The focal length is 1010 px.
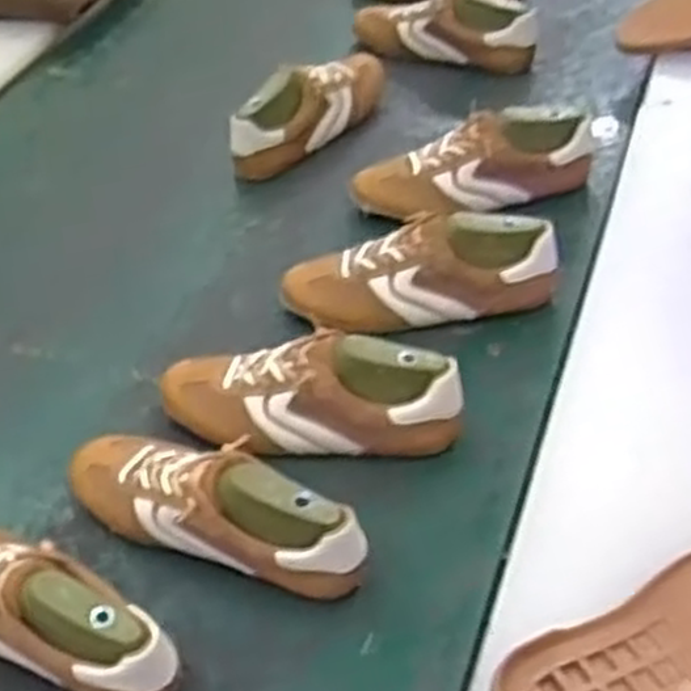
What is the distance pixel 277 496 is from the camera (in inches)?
29.68

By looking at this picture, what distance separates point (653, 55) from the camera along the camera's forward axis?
1.34 metres

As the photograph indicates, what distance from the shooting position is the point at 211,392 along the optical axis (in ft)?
2.96

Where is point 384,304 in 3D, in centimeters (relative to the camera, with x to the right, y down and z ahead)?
(3.8, -4.0, 101.2)

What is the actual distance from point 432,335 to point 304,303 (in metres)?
0.14

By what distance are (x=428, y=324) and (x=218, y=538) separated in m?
0.36

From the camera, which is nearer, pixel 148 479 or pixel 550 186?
pixel 148 479

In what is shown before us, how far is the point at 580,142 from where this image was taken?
3.820 feet

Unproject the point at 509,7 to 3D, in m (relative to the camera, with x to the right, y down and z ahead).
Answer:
(0.225, -0.467, 1.422)

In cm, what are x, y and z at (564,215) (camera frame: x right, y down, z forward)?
(25.7, -15.3, 122.1)

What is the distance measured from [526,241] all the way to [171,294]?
0.37 metres

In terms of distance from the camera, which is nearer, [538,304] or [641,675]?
[641,675]

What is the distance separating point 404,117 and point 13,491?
30.19 inches

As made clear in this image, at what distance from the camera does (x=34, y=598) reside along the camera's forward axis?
689 millimetres

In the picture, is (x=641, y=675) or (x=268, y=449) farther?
(x=268, y=449)

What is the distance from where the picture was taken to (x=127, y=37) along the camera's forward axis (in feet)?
5.12

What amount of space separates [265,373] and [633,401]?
0.32 meters

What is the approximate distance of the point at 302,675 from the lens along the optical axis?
29.28 inches

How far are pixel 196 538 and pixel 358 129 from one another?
735 mm

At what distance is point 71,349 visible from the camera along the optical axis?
100.8 centimetres

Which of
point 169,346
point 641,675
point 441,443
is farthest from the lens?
point 169,346

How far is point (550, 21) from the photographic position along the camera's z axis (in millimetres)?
1566

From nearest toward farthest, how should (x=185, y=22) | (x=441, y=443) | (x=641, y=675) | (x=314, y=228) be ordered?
(x=641, y=675) → (x=441, y=443) → (x=314, y=228) → (x=185, y=22)
